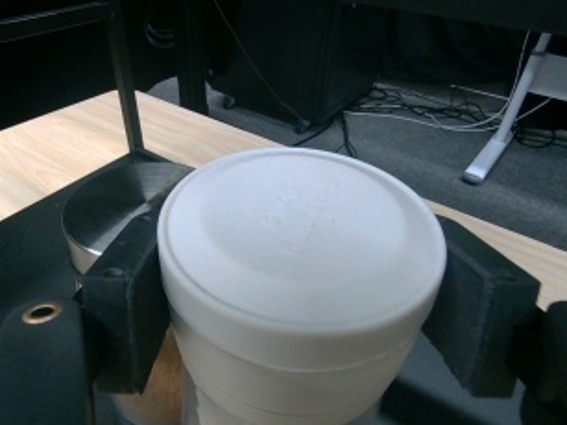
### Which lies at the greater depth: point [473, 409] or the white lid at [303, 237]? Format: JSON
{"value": "point [473, 409]"}

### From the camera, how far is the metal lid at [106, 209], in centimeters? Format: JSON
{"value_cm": 14.1}

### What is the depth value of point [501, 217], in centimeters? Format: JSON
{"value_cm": 159.7}

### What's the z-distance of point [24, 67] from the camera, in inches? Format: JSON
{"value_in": 42.9}

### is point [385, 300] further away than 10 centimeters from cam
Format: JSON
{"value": false}

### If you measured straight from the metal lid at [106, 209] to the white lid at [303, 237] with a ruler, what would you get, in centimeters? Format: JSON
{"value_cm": 9.3}

